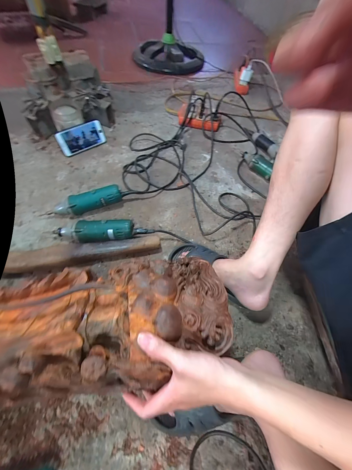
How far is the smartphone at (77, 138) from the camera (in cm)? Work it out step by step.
Edges: (59, 146), (103, 128)
True span across the view ≈ 16.6 cm
Span in pixels = √((103 − 59)² + (146 − 128)²) = 48 px
Focal length ≈ 200 px
Distance from the camera = focal length × true span / span in pixels = 200 × 16.6 / 48 = 69.2 cm
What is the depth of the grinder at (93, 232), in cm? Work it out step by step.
Edges: (54, 231), (133, 230)
True span across the view ≈ 21.2 cm
Span in pixels = √((133 − 54)² + (231 − 230)²) = 79 px
Distance from the camera = focal length × true span / span in pixels = 200 × 21.2 / 79 = 53.7 cm
